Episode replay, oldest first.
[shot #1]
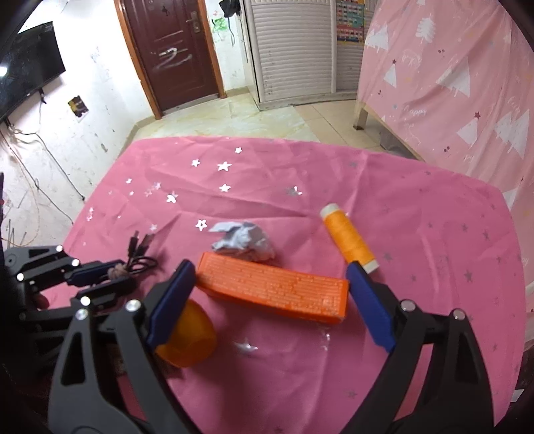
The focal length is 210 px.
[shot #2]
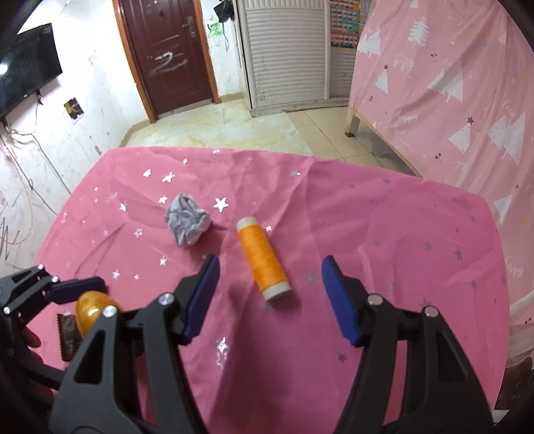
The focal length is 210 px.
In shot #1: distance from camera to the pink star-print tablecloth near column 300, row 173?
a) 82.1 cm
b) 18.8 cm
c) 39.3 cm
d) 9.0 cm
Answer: b)
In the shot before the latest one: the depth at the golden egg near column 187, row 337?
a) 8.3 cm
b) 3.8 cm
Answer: a)
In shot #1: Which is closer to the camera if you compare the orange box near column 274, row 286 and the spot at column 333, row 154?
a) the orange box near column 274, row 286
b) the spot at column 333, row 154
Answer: a)
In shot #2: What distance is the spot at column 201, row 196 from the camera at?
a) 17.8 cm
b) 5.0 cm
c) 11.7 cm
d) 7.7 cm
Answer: a)
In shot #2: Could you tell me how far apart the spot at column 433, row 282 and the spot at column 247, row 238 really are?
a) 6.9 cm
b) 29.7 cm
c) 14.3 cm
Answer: c)
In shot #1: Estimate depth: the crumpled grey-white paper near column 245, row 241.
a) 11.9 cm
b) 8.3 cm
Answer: a)
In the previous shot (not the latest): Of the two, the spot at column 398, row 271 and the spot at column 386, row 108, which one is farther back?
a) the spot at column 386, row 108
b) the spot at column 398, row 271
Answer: a)
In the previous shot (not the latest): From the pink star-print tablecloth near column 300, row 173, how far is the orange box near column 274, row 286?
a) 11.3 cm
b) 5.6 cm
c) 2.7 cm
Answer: a)
